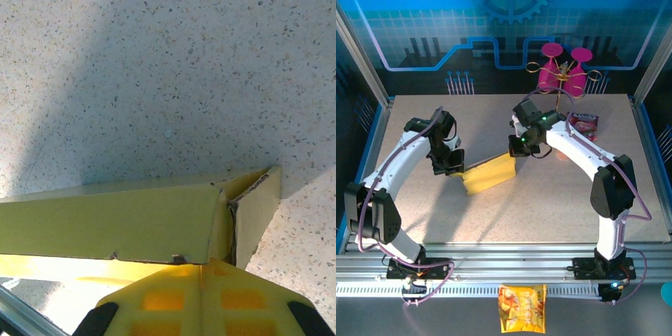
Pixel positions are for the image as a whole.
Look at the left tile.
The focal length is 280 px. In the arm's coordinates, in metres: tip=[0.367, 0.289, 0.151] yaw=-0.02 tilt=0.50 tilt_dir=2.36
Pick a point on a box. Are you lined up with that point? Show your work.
Box: at (98, 220)
Going straight down, the gripper lands at: (265, 194)
Error right in the picture ≈ -0.046 m
Error up in the picture ≈ 0.013 m, after correcting for the viewing angle (in raw pixels, the point is below the landing spot)
Picture right, in the arm's axes = (cos(yaw), sin(yaw)) = (cos(-0.02), sin(-0.02)) = (1.000, -0.020)
Picture up, in the arm's axes = (-sin(yaw), cos(yaw)) = (0.020, 1.000)
Move = error right × picture right + error up × picture up = -0.046 × (1.000, -0.020) + 0.013 × (0.020, 1.000) = (-0.046, 0.014) m
New position = tip + move = (0.367, 0.289) + (-0.046, 0.014) = (0.321, 0.303) m
Distance to move = √((-0.046)² + 0.014²) = 0.048 m
Lined up (within 0.02 m)? 0.048 ≥ 0.02, so no
